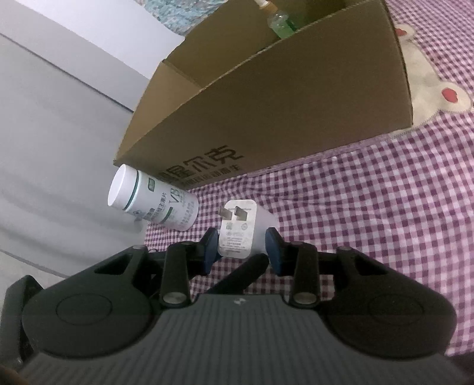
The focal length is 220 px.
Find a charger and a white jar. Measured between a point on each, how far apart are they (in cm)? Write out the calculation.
Charger: pixel (246, 221), depth ≈ 15.3 cm
White jar: pixel (135, 193), depth ≈ 22.2 cm
Gap in the image plane ≈ 12.2 cm
Depth gap = 22.2 − 15.3 = 6.9 cm
Total distance = √(gap in the image plane² + depth gap²) = √(12.2² + 6.9²) = 14.0 cm
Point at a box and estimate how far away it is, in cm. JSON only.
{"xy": [237, 100], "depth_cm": 15.7}
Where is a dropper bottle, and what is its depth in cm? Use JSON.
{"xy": [278, 20], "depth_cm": 22.7}
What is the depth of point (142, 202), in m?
0.23
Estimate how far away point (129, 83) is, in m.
0.98
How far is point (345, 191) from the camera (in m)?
0.17
